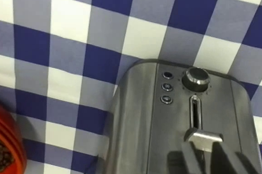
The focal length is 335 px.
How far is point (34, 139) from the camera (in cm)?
47.9
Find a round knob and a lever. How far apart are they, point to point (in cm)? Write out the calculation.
Round knob: at (196, 79), depth ≈ 33.0 cm
Lever: at (205, 137), depth ≈ 27.7 cm
Difference in the image plane ≈ 5.6 cm
Depth difference = 33.0 - 27.7 = 5.3 cm
Total distance = √(difference in the image plane² + depth difference²) = √(5.6² + 5.3²) = 7.7 cm
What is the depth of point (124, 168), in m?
0.272
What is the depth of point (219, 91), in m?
0.345
